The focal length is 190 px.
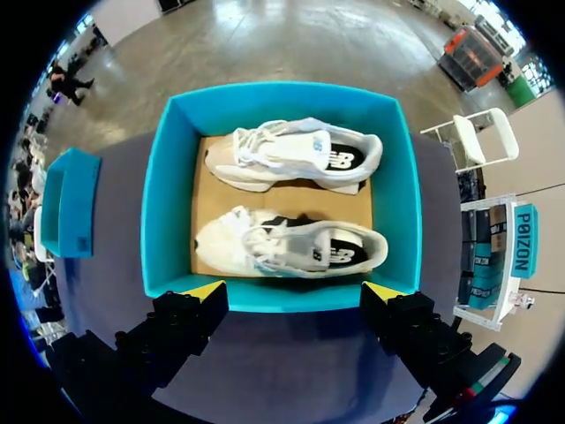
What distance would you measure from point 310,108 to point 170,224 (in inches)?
11.46

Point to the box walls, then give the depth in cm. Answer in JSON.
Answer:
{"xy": [168, 202], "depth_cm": 24.0}

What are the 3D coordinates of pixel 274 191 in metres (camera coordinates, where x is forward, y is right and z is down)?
(0.335, -0.038, -0.047)

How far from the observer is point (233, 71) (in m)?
1.190

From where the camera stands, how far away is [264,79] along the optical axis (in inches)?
47.18

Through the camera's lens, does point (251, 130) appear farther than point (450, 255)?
No

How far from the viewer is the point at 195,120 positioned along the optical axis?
270 mm

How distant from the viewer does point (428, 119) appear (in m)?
1.285

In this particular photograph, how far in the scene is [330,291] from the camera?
0.783 ft

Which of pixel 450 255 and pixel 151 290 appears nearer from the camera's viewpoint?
pixel 151 290

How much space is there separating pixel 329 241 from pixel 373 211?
15.5cm

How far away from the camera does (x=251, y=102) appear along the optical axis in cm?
24.5

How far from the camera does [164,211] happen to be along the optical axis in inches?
9.09

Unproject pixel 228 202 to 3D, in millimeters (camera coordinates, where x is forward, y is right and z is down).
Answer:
(327, -123, -27)

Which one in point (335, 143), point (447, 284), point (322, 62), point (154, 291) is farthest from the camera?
point (322, 62)

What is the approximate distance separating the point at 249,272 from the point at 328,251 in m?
0.113

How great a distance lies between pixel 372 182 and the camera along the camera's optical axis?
0.341 m

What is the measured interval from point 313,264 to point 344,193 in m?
0.168
